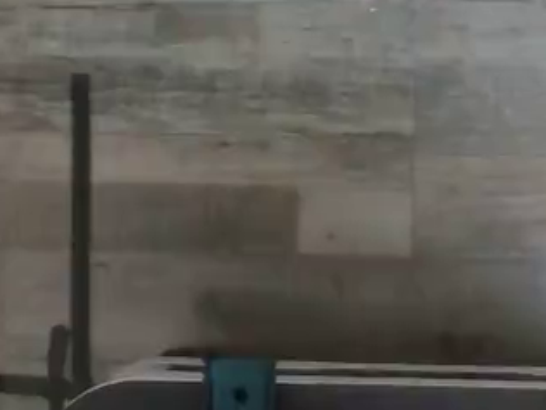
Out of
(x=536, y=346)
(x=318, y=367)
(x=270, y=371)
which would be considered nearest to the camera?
(x=270, y=371)

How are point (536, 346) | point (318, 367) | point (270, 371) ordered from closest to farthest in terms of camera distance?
point (270, 371) < point (318, 367) < point (536, 346)

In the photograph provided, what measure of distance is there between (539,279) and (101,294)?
16.05 inches

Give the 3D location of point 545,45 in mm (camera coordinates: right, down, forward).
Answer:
(250, -146, 954)

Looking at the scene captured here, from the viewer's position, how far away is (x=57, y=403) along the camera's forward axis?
0.99 metres

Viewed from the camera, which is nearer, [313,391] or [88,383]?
[313,391]

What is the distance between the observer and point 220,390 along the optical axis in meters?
0.62

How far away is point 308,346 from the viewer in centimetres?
96.9

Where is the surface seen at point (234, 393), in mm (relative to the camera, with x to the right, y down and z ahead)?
(-23, 112, 621)

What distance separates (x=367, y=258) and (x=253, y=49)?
8.79 inches

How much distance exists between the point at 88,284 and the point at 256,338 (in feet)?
0.55

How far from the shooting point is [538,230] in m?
0.95

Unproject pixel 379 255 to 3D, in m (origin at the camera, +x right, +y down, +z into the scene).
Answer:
(0.098, 0.046, 0.963)

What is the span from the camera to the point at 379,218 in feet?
3.16

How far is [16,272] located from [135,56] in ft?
0.77

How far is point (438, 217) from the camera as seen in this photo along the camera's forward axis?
0.96 m

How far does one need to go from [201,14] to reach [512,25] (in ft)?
0.95

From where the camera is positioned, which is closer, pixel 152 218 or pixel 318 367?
pixel 318 367

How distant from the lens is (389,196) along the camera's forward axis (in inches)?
37.91

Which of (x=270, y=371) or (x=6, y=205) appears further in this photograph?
(x=6, y=205)

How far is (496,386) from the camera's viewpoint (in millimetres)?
641

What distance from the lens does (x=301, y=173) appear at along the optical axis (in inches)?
38.25

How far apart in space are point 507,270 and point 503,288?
0.053 feet
